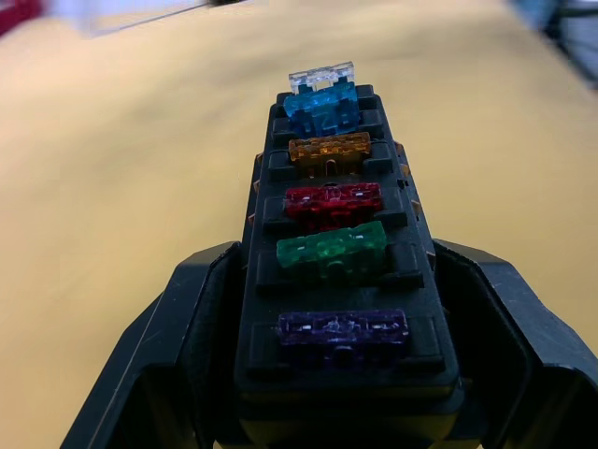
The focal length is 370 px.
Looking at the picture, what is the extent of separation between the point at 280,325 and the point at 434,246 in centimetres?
5.0

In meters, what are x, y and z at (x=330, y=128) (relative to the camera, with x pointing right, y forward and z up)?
(0.009, 0.111, 0.028)

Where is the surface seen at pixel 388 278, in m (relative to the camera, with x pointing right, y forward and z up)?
(0.017, 0.071, -0.011)

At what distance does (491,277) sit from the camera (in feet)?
0.23

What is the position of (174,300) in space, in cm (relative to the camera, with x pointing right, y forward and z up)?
(-2.3, 6.7, -1.4)

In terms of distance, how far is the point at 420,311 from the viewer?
0.216ft

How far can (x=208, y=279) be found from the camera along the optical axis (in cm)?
7.3

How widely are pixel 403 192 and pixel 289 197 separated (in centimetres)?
2.8

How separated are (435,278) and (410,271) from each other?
2.1 centimetres

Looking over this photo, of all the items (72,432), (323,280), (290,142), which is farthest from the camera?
(290,142)

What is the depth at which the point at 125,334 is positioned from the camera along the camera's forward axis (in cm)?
6.3

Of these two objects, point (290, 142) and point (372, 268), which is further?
point (290, 142)

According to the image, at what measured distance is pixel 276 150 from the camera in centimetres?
11.0

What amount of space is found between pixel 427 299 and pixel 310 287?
2.2 cm

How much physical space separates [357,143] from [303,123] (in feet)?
0.07

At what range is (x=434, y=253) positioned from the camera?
0.273ft

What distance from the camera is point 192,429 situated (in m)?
0.06

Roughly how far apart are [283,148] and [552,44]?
0.868 ft

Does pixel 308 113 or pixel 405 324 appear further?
pixel 308 113

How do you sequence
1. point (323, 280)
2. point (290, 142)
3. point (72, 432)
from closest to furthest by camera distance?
1. point (72, 432)
2. point (323, 280)
3. point (290, 142)

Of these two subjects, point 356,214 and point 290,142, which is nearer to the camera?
point 356,214

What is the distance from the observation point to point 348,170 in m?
0.10

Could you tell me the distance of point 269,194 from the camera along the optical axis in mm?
96
